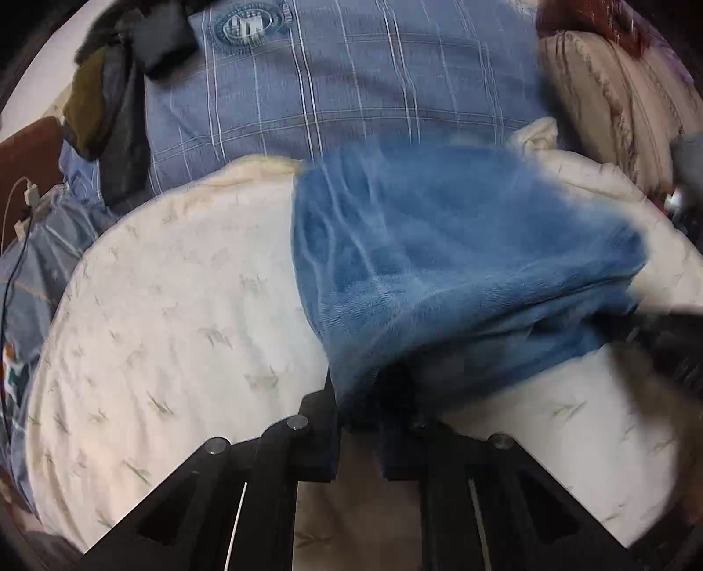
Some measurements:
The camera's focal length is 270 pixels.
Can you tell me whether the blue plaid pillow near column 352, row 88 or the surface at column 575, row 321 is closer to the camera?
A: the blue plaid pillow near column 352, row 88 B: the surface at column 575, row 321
B
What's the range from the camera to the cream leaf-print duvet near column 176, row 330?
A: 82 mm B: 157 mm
B
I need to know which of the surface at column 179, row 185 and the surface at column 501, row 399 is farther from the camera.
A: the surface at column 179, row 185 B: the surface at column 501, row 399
A
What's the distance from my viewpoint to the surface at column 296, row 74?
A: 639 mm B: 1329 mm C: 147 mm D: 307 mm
D
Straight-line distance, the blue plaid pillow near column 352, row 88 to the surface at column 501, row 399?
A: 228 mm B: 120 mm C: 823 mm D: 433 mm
D
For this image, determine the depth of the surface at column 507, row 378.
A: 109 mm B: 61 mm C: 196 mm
A
